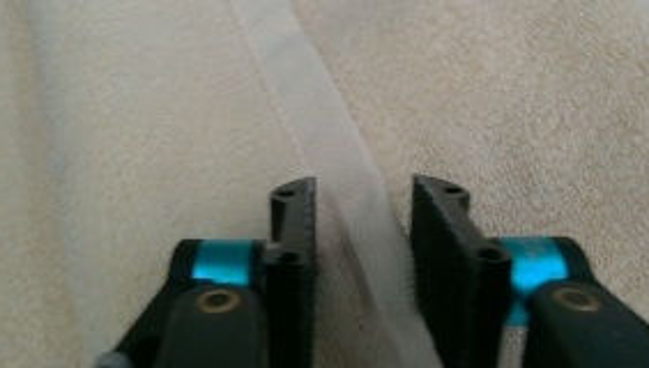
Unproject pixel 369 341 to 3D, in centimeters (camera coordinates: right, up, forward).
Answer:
(0.8, -2.9, 9.1)

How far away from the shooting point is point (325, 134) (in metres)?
0.118

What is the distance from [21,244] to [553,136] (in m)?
0.121

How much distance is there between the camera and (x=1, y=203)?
12.0 cm

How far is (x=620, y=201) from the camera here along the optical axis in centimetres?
9.6

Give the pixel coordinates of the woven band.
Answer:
(286, 54)

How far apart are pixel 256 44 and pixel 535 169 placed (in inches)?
3.27

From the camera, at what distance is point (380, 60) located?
0.131 metres

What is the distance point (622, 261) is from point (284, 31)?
10.3cm

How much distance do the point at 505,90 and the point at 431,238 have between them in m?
0.059

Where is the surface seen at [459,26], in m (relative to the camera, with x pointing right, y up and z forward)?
(0.038, 0.044, 0.144)

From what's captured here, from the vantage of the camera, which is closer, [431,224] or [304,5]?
[431,224]

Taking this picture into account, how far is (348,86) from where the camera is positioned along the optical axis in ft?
0.416

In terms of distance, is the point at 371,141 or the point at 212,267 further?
the point at 371,141

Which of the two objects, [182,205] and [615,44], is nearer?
[182,205]

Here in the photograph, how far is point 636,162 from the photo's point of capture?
107 millimetres

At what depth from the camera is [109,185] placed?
115 mm

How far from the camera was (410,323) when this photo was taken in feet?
0.301
